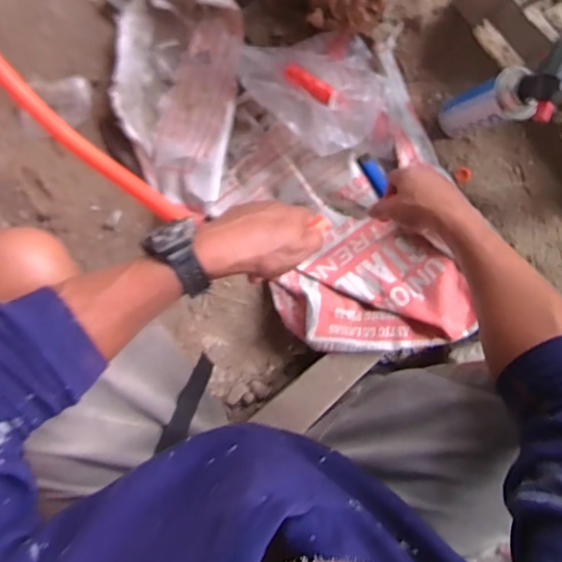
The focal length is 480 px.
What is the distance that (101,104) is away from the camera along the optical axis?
82.3cm

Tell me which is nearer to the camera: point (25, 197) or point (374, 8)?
point (374, 8)

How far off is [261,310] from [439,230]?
409 mm

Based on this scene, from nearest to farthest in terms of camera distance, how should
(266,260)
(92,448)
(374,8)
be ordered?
1. (266,260)
2. (92,448)
3. (374,8)

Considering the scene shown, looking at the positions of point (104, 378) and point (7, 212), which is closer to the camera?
point (104, 378)

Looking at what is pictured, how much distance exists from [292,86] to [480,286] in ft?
1.575

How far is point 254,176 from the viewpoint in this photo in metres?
0.835

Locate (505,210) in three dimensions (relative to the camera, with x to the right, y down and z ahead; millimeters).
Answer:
(398, -124, 843)

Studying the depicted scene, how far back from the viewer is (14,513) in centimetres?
30.4

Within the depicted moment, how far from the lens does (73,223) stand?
859 mm

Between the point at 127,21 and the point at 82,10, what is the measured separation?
0.271 feet

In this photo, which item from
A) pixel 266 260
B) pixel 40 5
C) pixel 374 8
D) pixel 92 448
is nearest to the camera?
pixel 266 260

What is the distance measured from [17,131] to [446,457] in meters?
0.847

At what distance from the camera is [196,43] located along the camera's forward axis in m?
0.791

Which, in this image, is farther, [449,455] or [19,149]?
[19,149]

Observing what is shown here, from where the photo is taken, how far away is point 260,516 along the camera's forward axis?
0.929ft

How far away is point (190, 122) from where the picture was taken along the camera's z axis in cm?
81.3

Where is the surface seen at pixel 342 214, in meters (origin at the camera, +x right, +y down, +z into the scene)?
(0.108, -0.118, 0.838)

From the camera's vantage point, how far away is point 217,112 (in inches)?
31.63

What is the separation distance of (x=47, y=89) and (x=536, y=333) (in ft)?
2.738

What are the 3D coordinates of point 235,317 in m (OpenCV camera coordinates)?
(-0.082, 0.066, 0.865)

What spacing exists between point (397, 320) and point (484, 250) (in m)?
0.325

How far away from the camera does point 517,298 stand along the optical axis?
1.414 feet
